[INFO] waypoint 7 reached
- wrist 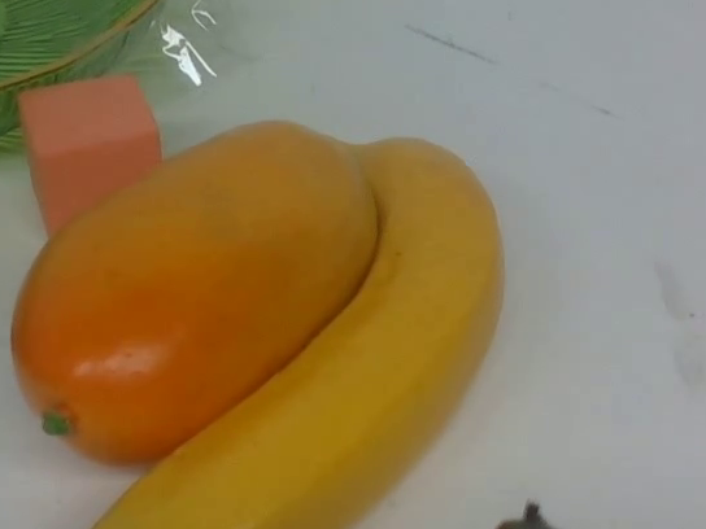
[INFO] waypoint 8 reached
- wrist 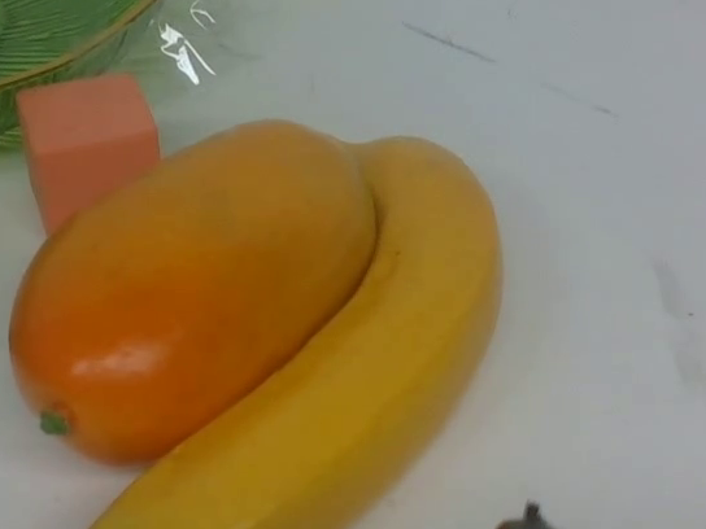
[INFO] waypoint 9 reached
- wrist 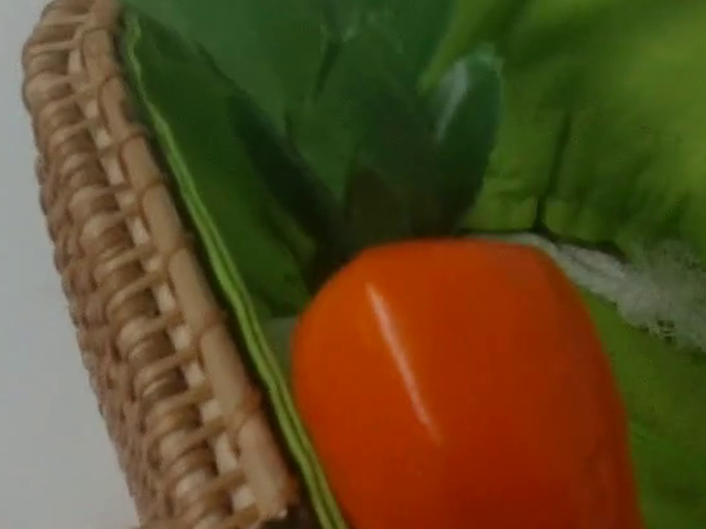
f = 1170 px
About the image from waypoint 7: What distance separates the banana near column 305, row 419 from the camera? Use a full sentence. The banana near column 305, row 419 has a depth from the camera of 244 millimeters.
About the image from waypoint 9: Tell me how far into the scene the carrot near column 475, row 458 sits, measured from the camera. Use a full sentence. The carrot near column 475, row 458 has a depth from the camera of 138 millimeters.
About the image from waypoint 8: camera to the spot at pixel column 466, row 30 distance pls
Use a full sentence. Relative to the camera, the spot at pixel column 466, row 30 sits at a depth of 431 millimeters.
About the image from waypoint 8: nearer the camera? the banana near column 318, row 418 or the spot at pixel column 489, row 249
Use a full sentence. Of the banana near column 318, row 418 and the spot at pixel column 489, row 249, nearest the camera position is the banana near column 318, row 418.
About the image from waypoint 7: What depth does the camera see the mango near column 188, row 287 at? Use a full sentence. The estimated depth of the mango near column 188, row 287 from the camera is 248 millimeters.
